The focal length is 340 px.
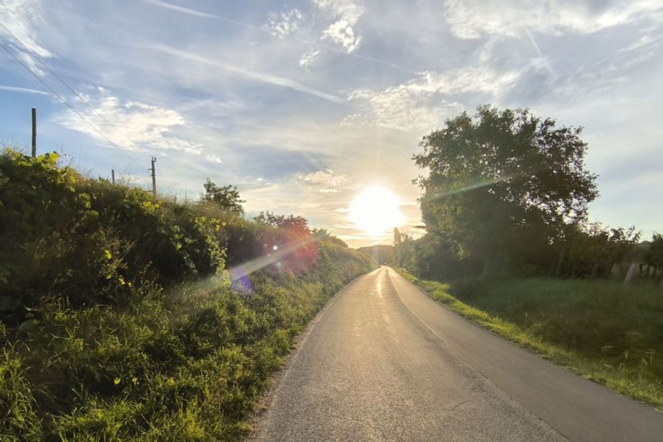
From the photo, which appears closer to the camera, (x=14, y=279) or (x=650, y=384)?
(x=14, y=279)

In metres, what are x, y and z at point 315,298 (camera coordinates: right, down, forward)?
(-0.67, 3.34, 14.63)

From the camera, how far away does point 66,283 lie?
5031mm

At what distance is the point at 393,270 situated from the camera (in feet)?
247

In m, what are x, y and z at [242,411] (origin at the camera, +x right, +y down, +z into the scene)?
(-1.11, 2.37, 4.22)

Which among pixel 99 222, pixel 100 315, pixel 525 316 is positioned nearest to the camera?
pixel 100 315

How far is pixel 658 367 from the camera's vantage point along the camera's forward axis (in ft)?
26.7

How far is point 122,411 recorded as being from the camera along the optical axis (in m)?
3.56

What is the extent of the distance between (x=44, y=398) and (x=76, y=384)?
0.32m

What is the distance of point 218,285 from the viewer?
8.41 meters

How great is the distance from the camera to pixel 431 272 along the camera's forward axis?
43.3m

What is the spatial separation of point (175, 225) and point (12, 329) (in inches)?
151

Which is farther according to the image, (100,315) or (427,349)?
(427,349)

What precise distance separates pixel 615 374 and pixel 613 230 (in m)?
15.3

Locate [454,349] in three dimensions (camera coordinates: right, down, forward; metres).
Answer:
(2.94, 3.08, 8.12)

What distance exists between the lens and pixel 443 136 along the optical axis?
26.2m

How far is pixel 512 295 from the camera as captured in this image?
59.3 ft

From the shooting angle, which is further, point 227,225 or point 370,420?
point 227,225

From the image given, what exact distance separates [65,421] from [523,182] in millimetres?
25608

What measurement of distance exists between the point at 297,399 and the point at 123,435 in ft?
7.04

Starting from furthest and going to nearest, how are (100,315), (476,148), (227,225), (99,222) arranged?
(476,148)
(227,225)
(99,222)
(100,315)

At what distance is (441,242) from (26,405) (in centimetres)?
3789

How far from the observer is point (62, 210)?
5.40 m
